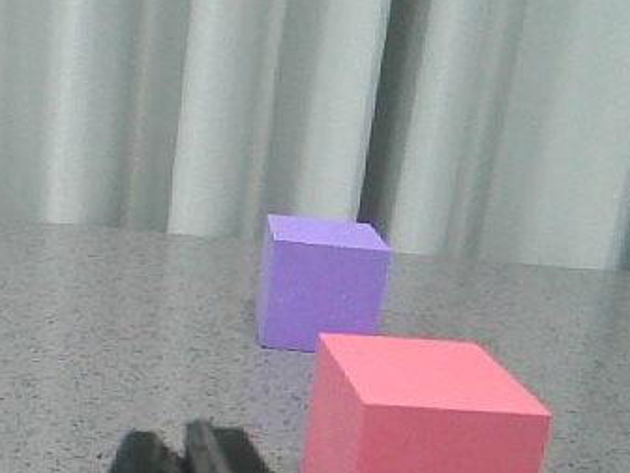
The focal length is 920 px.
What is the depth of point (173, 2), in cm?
69.1
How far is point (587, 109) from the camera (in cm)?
70.6
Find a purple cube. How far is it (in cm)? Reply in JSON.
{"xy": [325, 267], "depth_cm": 47.5}
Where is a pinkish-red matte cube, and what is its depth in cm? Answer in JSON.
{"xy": [426, 436], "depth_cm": 28.4}
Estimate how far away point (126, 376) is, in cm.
43.5
